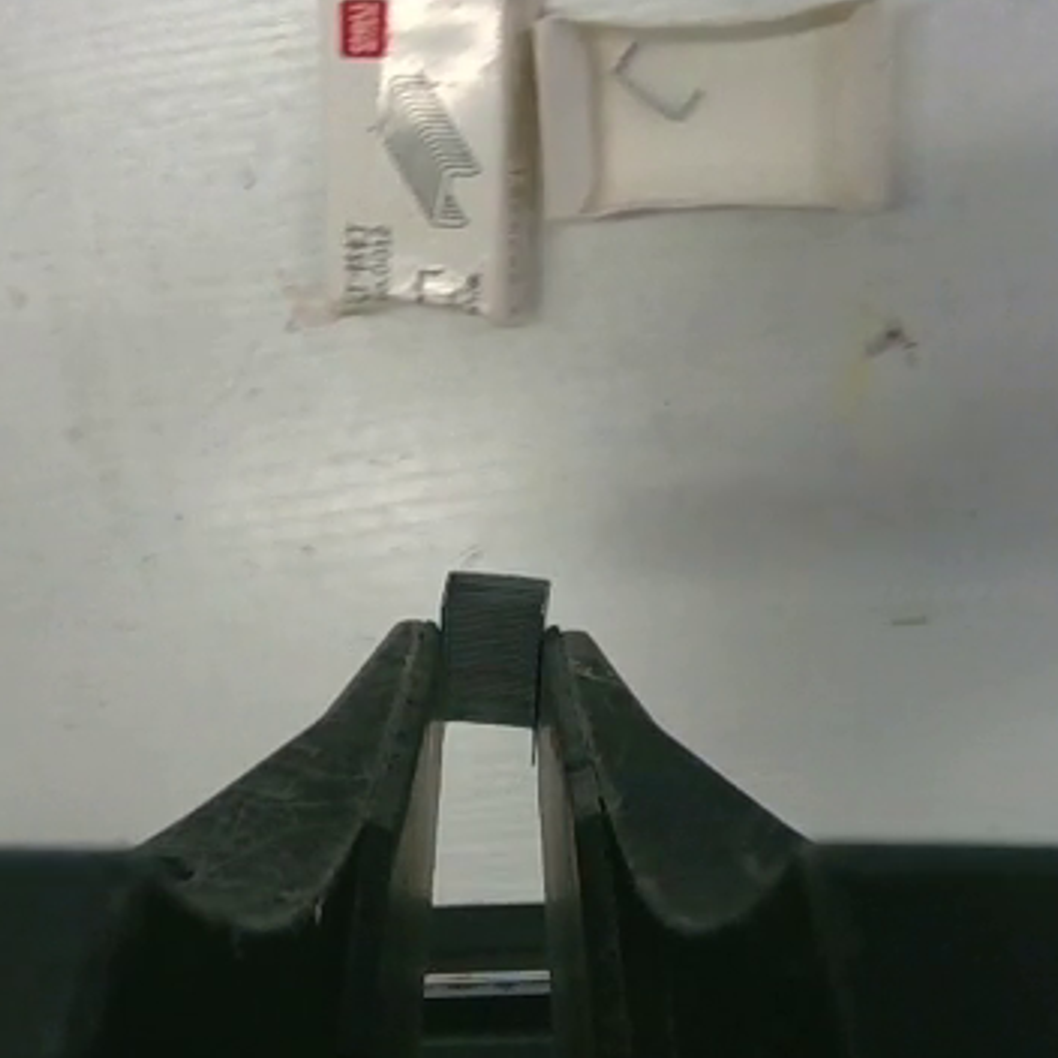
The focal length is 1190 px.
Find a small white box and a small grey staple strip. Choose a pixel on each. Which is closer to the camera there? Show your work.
Small white box: pixel (431, 70), depth: about 17.6 cm
Small grey staple strip: pixel (491, 611), depth: about 14.2 cm
Depths: 14.2 < 17.6
Closer to the camera: small grey staple strip
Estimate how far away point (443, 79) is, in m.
0.176
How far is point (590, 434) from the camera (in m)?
0.207
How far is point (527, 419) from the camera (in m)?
0.208
